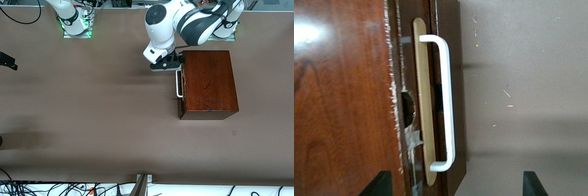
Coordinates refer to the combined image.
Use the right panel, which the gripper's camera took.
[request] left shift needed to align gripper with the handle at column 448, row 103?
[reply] yes
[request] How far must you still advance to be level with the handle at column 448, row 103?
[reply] 9.7 cm.
